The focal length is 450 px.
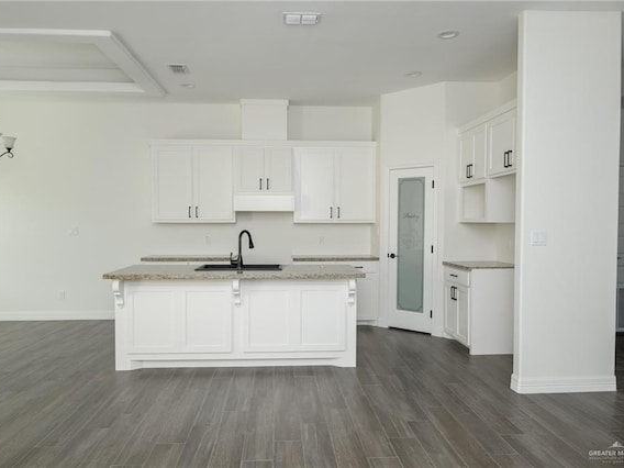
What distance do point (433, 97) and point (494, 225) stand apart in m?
1.67

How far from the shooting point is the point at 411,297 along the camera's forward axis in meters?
5.57

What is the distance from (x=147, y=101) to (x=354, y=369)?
4.45 metres

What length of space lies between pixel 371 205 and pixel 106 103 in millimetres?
3881

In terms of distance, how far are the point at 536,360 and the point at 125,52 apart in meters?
4.40

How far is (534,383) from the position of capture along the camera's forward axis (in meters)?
3.54

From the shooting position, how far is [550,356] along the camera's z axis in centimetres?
357

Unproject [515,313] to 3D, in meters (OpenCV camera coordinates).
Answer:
(1.62, 0.63, 3.63)

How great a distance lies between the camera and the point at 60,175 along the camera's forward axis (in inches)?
239

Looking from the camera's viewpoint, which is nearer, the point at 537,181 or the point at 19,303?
the point at 537,181

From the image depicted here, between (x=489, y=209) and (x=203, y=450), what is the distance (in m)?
3.53

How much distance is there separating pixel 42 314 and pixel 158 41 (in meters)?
4.17

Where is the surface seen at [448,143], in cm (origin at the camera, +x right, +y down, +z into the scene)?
(159, -106, 529)

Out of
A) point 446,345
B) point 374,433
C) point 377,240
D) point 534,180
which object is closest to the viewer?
point 374,433

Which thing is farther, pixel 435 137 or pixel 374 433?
pixel 435 137

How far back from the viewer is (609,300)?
11.7 ft

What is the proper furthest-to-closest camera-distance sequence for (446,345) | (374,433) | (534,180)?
(446,345) → (534,180) → (374,433)

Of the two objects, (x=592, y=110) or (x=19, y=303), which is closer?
(x=592, y=110)

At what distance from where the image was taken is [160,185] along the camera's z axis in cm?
584

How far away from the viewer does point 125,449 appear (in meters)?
2.60

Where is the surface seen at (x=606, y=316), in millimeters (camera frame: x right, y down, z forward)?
(2301, 647, 3583)

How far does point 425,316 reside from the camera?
543 centimetres

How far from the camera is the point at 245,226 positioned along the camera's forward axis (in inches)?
247
